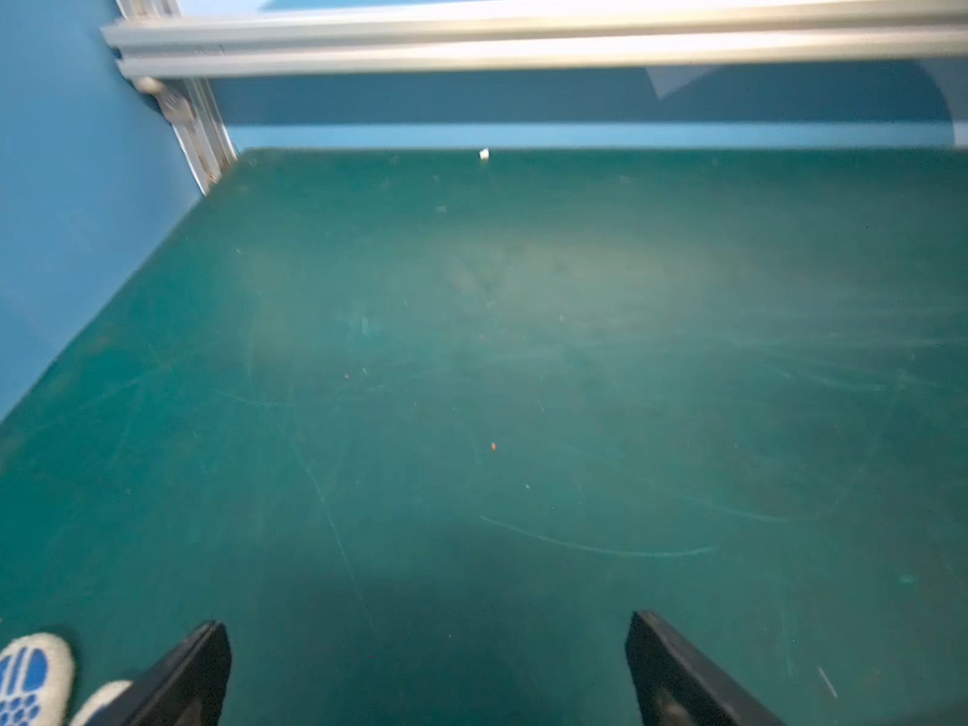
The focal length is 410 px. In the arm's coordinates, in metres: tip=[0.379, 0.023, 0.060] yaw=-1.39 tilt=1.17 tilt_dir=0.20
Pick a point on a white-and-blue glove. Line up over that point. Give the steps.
White-and-blue glove: pixel (13, 686)
Going straight down, the gripper lands at: (431, 660)
Gap right in the picture ≈ -0.137 m
Gap up in the picture ≈ -0.005 m
Picture right, in the arm's axes = (cos(yaw), sin(yaw)) = (cos(-1.39), sin(-1.39)) = (0.180, -0.984)
Picture up, in the arm's axes = (-sin(yaw), cos(yaw)) = (0.984, 0.180)
Move = gap right × picture right + gap up × picture up = -0.137 × (0.180, -0.984) + (-0.005) × (0.984, 0.180) = (-0.030, 0.134) m
Goal = tip + move = (0.379, 0.023) + (-0.030, 0.134) = (0.349, 0.157) m
Length of the move = √((-0.030)² + 0.134²) = 0.137 m
Lined up to begin with (within 0.02 m)? 0.137 ≥ 0.02, so no
